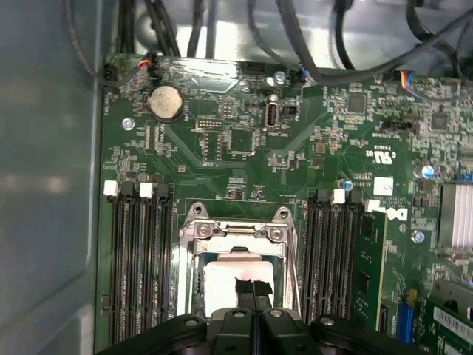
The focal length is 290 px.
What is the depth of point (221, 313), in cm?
11.7
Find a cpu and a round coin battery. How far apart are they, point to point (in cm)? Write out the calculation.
Cpu: at (220, 284), depth: about 18.1 cm
Round coin battery: at (166, 102), depth: about 18.3 cm
Offset across the image: about 11.8 cm
Depth offset = 18.3 - 18.1 = 0.2 cm
Straight-line distance = sqrt(offset across the image^2 + depth offset^2) = sqrt(11.8^2 + 0.2^2) = 11.8 cm
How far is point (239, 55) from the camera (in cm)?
20.4
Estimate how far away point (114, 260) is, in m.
0.189
